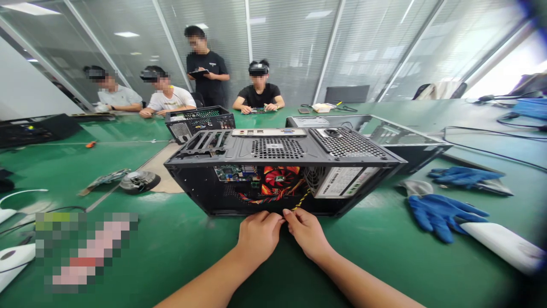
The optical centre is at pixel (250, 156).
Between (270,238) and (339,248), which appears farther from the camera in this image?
(339,248)

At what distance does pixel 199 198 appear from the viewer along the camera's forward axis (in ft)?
1.086

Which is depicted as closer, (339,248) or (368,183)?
(368,183)

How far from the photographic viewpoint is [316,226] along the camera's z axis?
0.282 meters

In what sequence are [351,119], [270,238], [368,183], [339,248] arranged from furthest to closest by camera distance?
[351,119]
[339,248]
[270,238]
[368,183]

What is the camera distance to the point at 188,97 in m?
1.499

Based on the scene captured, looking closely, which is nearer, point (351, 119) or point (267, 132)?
point (267, 132)

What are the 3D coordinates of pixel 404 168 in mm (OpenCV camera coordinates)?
(549, 56, 478)

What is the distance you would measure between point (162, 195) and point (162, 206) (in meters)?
0.060

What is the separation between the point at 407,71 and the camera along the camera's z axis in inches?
111.21

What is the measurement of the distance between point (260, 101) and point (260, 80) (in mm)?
275

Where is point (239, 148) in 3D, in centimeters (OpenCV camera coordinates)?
(-1.9, -2.0, 23.5)

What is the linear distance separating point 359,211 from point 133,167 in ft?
3.053

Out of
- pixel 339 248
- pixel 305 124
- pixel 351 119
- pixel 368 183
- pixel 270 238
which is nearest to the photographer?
pixel 368 183

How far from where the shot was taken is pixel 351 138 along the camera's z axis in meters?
0.254

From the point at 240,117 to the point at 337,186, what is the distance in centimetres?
109.0

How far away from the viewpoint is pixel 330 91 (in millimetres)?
1471

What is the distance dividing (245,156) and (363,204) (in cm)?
42.9

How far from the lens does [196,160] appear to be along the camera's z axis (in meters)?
0.211

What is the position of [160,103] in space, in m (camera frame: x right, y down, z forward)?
(-1.081, -0.844, 1.609)

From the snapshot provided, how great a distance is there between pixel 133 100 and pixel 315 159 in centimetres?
256.0

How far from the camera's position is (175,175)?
236mm

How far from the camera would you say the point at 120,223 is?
35.3cm
